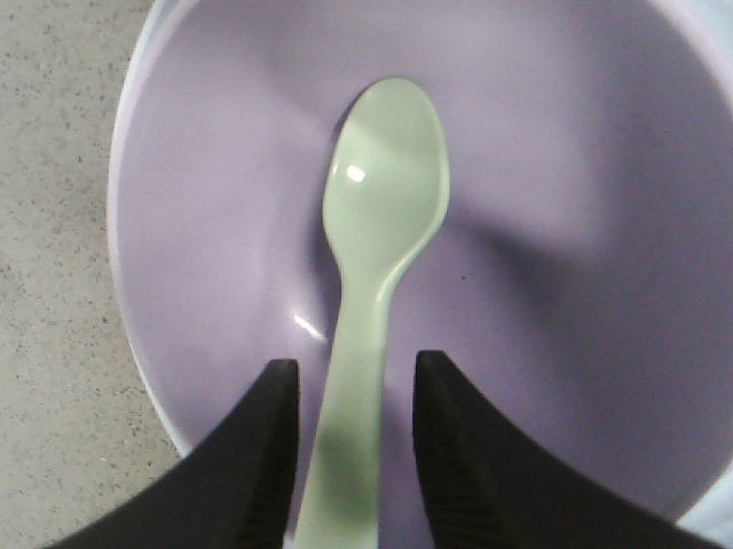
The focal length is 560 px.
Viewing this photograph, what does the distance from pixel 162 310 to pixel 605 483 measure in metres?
0.111

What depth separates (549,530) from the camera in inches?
2.42

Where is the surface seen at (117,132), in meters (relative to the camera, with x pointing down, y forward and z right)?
(-0.034, 0.160, -0.066)

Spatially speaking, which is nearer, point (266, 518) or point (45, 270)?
point (266, 518)

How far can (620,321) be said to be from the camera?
0.125 m

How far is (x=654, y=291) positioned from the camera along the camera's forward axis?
116mm

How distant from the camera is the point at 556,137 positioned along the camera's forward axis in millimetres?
130

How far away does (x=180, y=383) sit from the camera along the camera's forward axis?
148 millimetres

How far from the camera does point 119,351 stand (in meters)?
0.232

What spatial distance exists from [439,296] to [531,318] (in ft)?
0.083

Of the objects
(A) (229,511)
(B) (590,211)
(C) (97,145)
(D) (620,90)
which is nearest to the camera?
(A) (229,511)

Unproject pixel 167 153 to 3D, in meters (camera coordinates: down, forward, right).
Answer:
(-0.027, 0.157, -0.051)

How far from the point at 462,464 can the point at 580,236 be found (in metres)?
0.073

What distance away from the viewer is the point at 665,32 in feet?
0.291

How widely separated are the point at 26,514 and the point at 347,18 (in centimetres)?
28.5

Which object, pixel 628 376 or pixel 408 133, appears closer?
pixel 628 376

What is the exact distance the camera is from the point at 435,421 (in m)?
0.098

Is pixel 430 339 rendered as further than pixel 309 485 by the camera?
Yes

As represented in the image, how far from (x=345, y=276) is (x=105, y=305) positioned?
0.443ft

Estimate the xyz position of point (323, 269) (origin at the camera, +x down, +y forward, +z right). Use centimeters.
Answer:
(0.5, 17.0, -0.9)

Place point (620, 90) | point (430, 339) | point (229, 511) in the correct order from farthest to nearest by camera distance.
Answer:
1. point (430, 339)
2. point (620, 90)
3. point (229, 511)

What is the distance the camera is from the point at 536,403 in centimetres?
14.0

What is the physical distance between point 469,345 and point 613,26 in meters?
0.086
